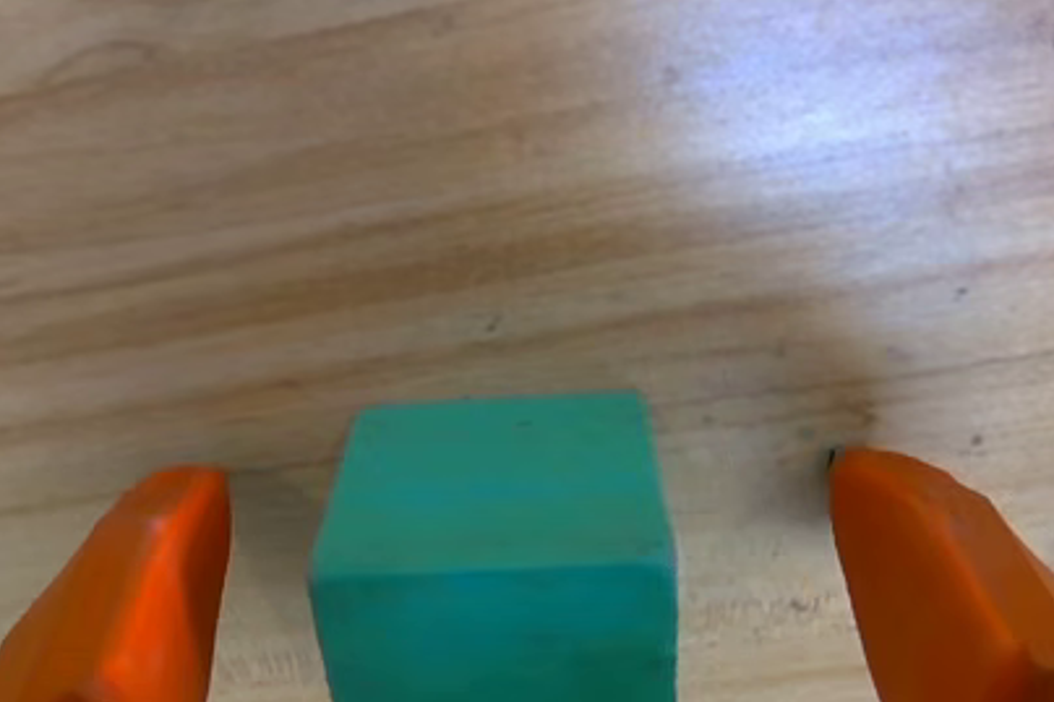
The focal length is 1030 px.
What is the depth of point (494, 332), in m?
0.141
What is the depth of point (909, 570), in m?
0.118
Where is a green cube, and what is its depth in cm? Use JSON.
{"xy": [496, 585], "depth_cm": 11.0}
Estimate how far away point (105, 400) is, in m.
0.149
